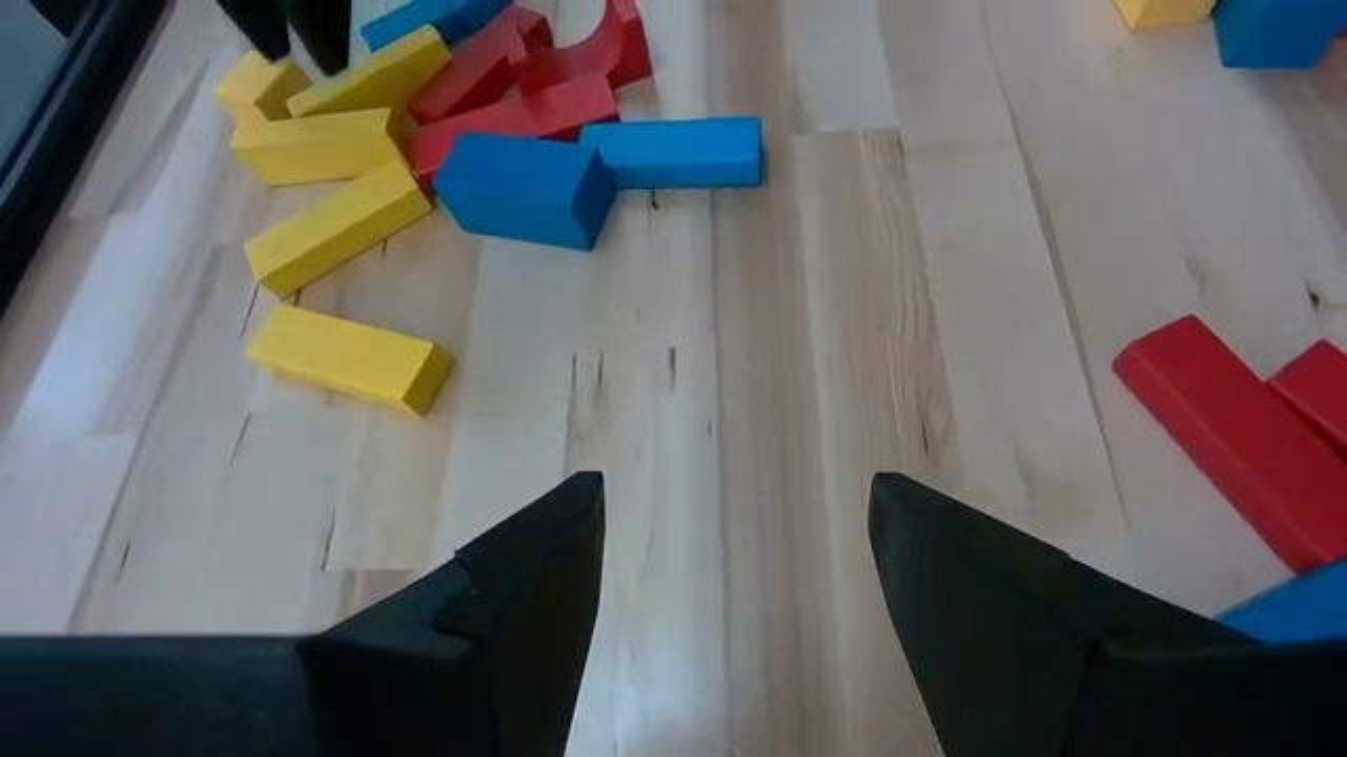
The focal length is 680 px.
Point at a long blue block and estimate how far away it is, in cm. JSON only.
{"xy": [661, 154], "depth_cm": 27.2}
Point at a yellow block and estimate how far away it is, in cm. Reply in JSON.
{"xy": [320, 238], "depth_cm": 27.8}
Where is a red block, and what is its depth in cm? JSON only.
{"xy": [1278, 474], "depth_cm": 18.8}
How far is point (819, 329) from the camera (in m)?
0.24
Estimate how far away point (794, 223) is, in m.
0.27
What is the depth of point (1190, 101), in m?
0.27
